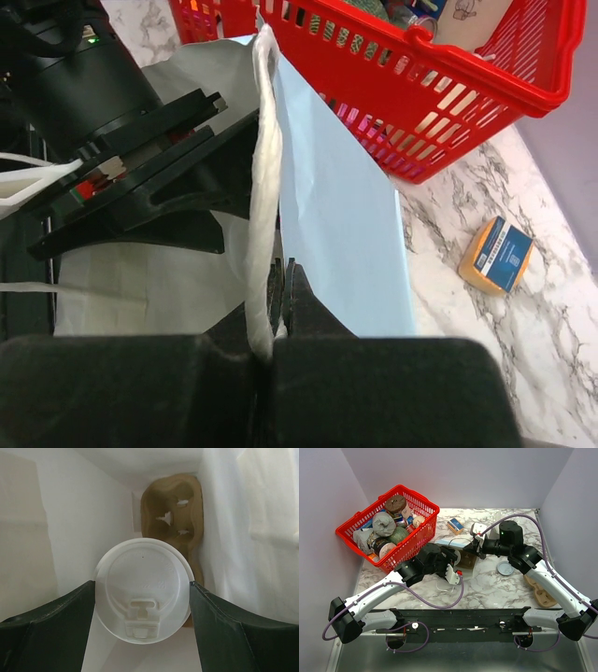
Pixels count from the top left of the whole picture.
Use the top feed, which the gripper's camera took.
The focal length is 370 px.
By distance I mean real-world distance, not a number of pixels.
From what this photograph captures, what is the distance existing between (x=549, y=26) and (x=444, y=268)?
315 mm

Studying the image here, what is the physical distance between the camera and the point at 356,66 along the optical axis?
390 millimetres

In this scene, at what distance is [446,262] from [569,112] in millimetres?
317

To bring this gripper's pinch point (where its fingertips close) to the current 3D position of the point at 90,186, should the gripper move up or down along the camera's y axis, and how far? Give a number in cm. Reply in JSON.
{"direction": "up", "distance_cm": 3.5}

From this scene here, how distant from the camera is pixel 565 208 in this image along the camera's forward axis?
600 mm

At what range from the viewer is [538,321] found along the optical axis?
1.689ft

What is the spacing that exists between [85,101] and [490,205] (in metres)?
0.575

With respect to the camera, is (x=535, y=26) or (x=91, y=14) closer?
(x=91, y=14)

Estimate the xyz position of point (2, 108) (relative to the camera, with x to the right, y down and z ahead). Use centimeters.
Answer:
(-34.5, -13.5, 41.8)

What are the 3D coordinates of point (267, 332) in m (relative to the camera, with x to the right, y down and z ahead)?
(-0.008, 0.024, 0.082)

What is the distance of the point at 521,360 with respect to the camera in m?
0.488

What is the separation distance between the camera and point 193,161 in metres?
0.144

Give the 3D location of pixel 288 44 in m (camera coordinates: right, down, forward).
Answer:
(-0.014, -0.199, 0.398)

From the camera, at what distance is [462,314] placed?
0.497m

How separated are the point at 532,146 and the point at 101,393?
2.479ft

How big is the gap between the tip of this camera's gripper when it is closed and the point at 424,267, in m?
0.406

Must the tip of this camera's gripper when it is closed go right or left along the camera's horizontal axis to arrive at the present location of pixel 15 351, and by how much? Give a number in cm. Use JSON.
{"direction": "left", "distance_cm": 2.1}

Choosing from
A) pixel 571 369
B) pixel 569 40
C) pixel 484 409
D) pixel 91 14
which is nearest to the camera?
pixel 484 409

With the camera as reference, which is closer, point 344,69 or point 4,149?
point 344,69

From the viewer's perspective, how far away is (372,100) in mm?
426

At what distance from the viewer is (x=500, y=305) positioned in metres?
0.513

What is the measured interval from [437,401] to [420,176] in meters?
0.526

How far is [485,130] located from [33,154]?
54.0 centimetres

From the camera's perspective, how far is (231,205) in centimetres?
17.2

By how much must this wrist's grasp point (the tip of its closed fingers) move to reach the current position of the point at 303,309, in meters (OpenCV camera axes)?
(0.007, 0.003, -0.053)

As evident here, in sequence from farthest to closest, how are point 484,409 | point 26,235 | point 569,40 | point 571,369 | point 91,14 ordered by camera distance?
point 571,369 > point 26,235 > point 569,40 > point 91,14 > point 484,409

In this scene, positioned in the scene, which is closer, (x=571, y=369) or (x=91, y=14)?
(x=91, y=14)
